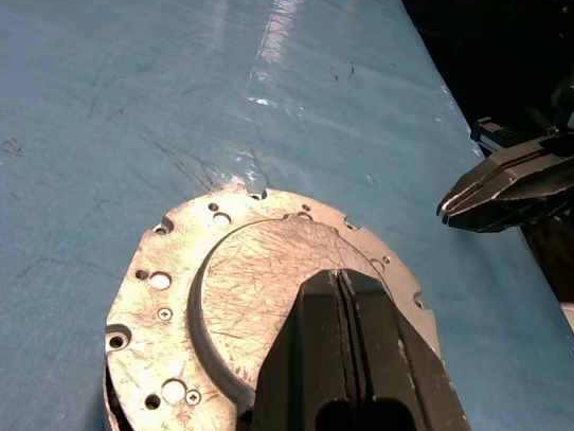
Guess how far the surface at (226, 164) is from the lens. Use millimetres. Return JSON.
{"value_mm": 197}

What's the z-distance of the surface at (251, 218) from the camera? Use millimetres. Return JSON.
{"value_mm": 121}

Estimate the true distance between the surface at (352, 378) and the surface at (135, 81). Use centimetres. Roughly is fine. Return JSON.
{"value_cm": 20}

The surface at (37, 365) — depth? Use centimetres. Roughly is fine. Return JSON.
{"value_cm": 12}

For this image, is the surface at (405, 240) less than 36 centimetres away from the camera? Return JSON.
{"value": true}

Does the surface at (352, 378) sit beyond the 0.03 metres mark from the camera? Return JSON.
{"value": true}

